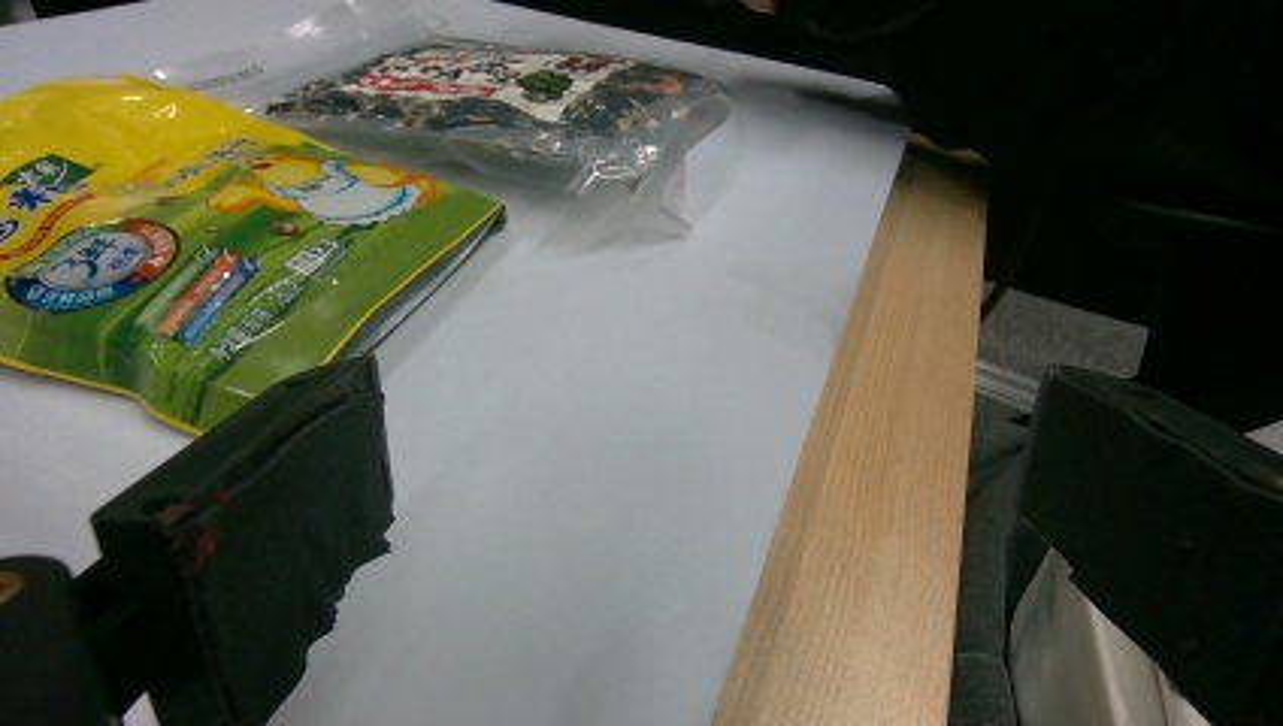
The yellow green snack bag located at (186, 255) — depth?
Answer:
Estimated at 19.0cm.
